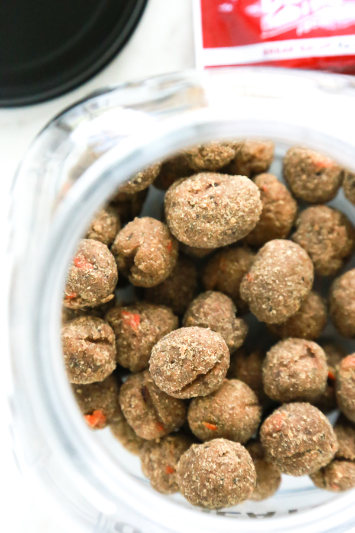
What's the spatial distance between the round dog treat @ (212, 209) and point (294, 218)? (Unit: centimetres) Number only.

4.0

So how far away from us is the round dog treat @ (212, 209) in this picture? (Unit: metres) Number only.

0.214

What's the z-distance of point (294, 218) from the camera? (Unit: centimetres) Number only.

24.3

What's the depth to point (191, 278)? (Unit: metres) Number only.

0.244

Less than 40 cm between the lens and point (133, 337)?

Yes

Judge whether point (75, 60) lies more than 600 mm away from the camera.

No

